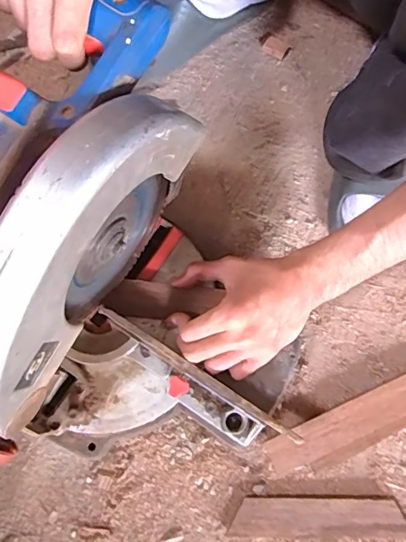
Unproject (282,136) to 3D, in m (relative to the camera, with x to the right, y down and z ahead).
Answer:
(0.096, -0.162, 0.546)

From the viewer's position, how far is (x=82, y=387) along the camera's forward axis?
1.389 feet

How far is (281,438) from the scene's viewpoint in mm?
451

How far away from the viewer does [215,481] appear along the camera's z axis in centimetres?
45.3

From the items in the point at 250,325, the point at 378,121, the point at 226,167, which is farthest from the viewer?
the point at 226,167

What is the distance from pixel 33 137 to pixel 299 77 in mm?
389

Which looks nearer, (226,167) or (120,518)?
(120,518)

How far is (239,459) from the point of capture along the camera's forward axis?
45.8 centimetres

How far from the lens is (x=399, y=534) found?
0.444 metres

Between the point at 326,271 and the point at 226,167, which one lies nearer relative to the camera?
the point at 326,271

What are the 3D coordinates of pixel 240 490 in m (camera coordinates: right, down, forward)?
(0.037, 0.217, 0.450)

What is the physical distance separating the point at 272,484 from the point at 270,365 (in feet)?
0.411

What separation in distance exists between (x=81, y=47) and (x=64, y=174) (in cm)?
10.1

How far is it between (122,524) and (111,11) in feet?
1.437

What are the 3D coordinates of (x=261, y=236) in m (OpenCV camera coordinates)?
(0.067, -0.039, 0.514)

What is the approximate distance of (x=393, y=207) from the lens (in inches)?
14.24

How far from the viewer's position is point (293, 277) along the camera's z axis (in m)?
0.404

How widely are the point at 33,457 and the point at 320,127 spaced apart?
485 mm

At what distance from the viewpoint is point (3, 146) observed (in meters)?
0.288

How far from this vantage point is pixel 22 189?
250 millimetres

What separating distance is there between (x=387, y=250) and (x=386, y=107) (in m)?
0.115

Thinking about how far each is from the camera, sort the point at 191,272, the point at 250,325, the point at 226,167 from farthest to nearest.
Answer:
the point at 226,167
the point at 191,272
the point at 250,325

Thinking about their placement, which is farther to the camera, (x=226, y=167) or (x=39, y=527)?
(x=226, y=167)
